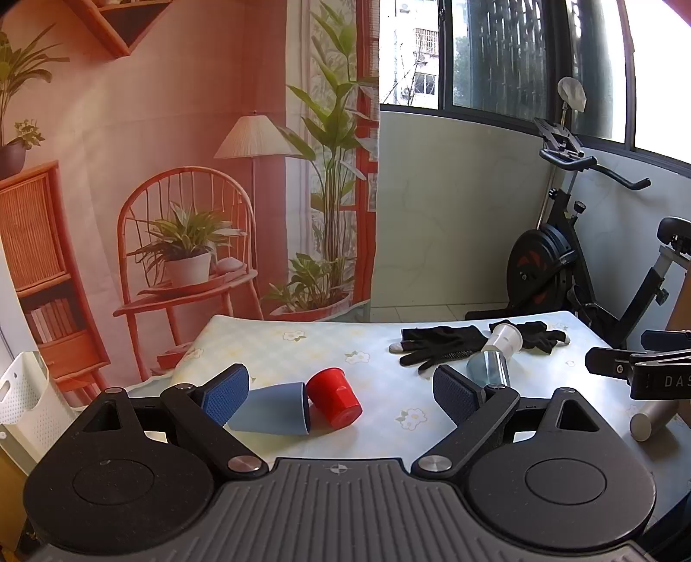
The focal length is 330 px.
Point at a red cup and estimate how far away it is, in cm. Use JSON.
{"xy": [329, 391], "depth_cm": 41.7}
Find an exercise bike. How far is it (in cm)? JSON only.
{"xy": [548, 278], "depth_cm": 119.8}
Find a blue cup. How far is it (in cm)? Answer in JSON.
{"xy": [279, 408], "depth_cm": 38.0}
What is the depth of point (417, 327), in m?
0.671
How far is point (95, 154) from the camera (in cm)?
56.3
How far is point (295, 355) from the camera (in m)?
0.569
